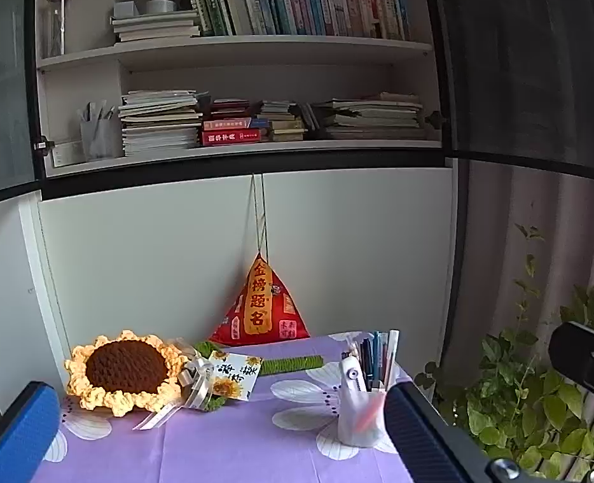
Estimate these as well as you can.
Is the camera more than 9 in away from the crocheted sunflower @ x=125, y=370?
A: No B: Yes
=> B
Let me know how far beyond the white pen cup @ x=360, y=418 the small card @ x=236, y=374 sits along the viewing direction.
A: 12.0 in B: 8.1 in C: 17.7 in D: 5.5 in
=> D
How much more depth does the point at x=309, y=27 have than the red pyramid pouch @ x=259, y=307?
A: 3.5 in B: 6.3 in
=> B
Does the point at x=67, y=471 fall at a range of less than 7 in from the camera?
A: Yes B: No
=> B
Which one is deeper in the image, the point at x=160, y=173 or the point at x=163, y=68?
A: the point at x=160, y=173 B: the point at x=163, y=68
=> B
